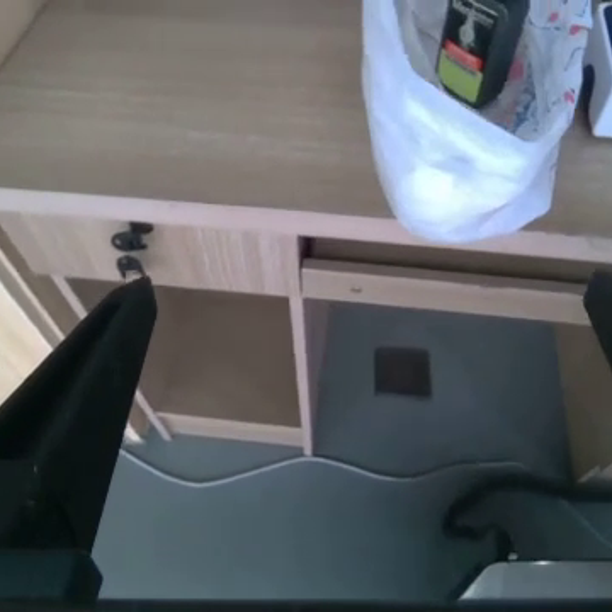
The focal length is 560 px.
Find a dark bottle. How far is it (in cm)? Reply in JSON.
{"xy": [480, 60], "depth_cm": 47.0}
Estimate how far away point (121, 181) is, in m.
0.46
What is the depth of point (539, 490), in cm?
99.0
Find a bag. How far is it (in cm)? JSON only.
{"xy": [464, 160], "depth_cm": 35.3}
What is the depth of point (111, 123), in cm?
49.5
